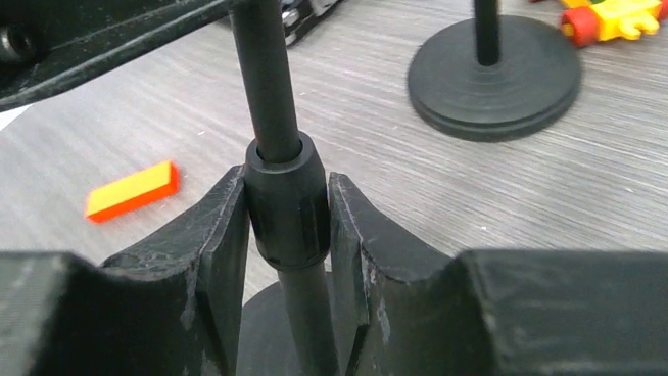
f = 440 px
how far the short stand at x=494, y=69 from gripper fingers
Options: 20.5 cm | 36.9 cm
20.5 cm
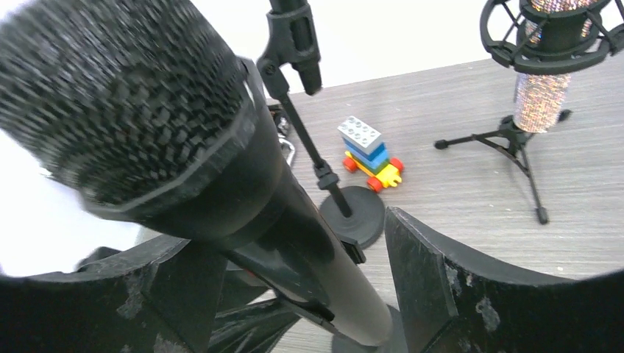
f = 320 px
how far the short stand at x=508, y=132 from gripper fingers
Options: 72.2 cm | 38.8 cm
38.8 cm
